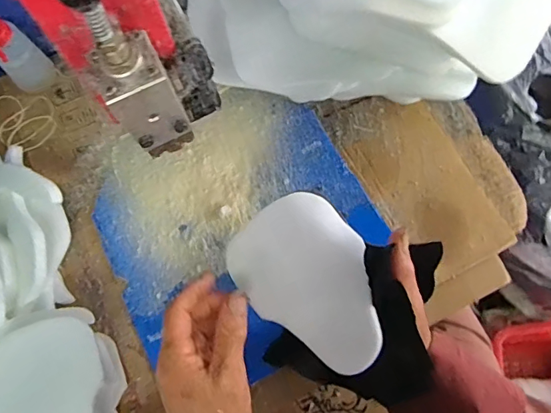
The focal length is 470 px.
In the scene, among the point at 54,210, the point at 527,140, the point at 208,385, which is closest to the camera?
the point at 208,385

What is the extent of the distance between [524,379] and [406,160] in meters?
0.761

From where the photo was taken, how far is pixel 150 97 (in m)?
0.258

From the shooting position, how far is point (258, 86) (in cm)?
55.0

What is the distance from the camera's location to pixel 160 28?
26.0 centimetres

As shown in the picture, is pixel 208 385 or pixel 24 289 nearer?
pixel 208 385

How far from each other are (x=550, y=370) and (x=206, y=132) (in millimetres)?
981

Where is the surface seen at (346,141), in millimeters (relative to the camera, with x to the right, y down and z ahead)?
(88, -80, 573)

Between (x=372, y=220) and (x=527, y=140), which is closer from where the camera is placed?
(x=372, y=220)

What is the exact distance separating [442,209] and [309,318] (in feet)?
0.857

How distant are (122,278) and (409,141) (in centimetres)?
37.7

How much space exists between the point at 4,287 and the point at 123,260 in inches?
4.70

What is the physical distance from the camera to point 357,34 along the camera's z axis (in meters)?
0.479

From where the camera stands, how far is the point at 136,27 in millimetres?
250

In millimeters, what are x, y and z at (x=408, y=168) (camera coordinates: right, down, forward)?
(160, -46, 562)

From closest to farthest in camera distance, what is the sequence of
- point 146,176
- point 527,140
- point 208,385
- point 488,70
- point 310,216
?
point 208,385, point 310,216, point 488,70, point 146,176, point 527,140

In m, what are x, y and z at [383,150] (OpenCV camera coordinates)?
(0.132, -0.068, 0.569)

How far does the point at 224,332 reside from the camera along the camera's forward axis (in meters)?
0.345

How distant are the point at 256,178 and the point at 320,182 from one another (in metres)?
0.075

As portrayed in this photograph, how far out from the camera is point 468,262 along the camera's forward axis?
0.533m

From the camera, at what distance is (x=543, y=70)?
0.727 meters

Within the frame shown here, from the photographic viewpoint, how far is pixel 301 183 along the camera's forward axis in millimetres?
554

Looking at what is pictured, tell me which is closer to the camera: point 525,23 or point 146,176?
point 525,23
